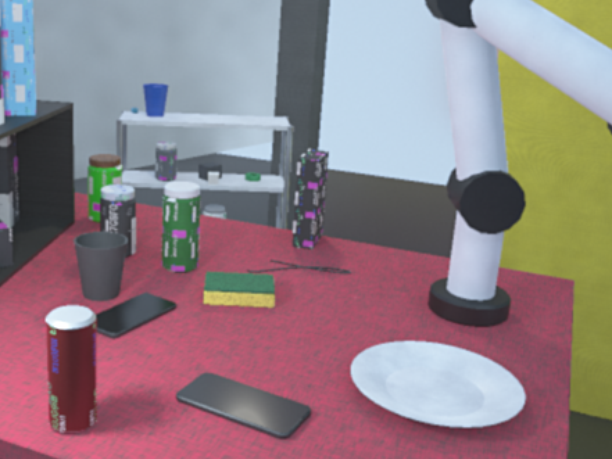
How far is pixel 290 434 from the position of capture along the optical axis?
87.2 cm

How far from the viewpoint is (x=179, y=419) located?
34.90 inches

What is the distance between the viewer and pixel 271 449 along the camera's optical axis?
848 mm

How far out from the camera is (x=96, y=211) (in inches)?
59.65

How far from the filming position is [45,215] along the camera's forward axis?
1.506 metres

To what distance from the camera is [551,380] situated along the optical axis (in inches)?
41.77

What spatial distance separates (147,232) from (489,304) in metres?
0.662

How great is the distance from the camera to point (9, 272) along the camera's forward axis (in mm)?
1229

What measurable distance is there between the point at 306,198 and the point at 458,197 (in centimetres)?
36.3

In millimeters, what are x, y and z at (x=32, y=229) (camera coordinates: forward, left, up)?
(1436, 521, 0)

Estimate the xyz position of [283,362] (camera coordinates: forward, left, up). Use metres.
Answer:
(1.040, 0.030, -0.177)

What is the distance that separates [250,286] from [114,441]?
41.8cm

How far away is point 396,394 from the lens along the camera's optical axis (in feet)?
3.215

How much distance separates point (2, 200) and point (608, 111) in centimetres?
102.8
